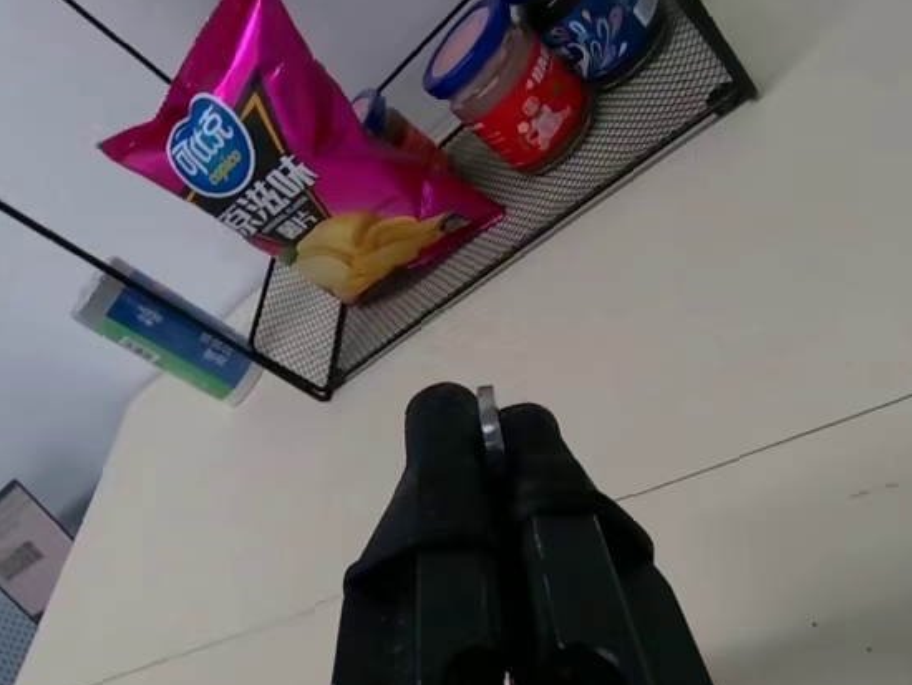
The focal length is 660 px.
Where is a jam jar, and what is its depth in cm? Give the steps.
Pixel: (511, 90)
Edge pixels: (449, 30), (575, 143)
Size in the image = sqrt((575 - 449)^2 + (143 - 30)^2) = 169 px
Physical size ≈ 9.1 cm
Distance from the camera = focal length * physical size / size in the image = 660 * 9.1 / 169 = 35.5 cm
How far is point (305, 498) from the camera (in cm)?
39.4
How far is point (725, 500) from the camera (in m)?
0.199
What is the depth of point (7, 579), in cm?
112.6
